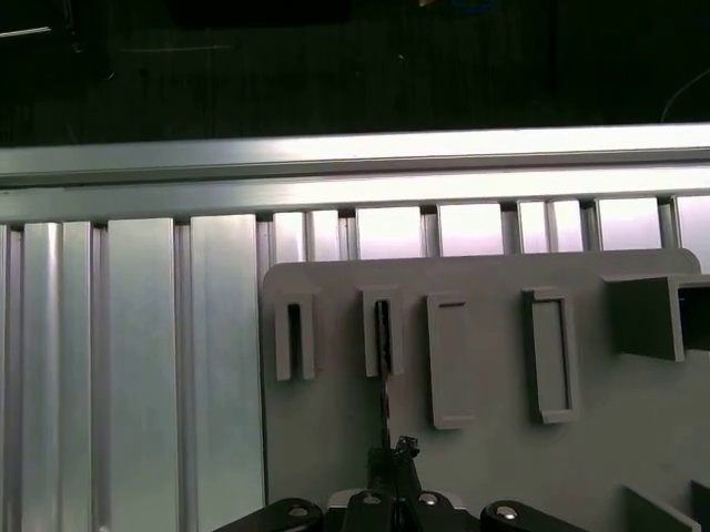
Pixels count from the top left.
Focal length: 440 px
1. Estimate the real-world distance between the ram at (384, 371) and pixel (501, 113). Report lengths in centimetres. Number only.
102.6
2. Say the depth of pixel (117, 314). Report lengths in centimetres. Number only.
20.5
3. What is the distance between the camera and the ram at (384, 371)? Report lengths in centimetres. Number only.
17.9
